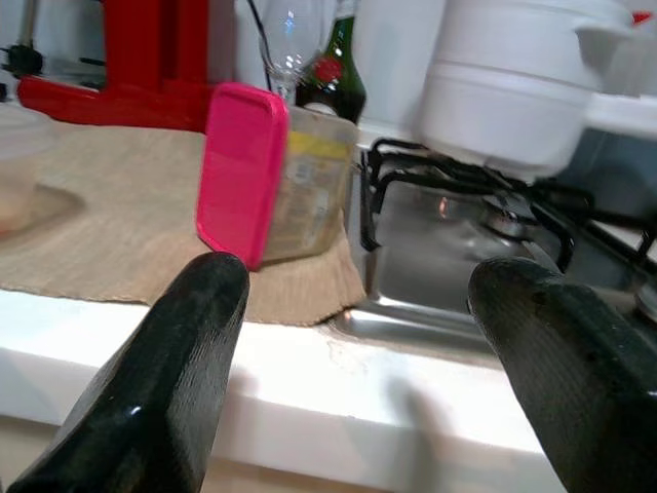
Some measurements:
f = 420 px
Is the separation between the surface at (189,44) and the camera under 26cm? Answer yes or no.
No.

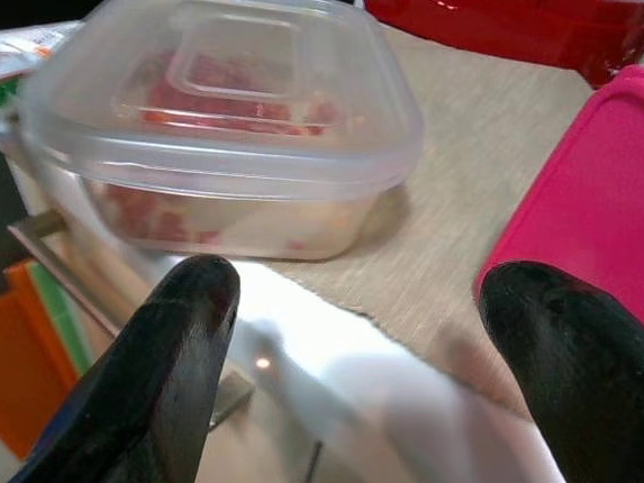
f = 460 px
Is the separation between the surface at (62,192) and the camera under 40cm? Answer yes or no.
Yes.

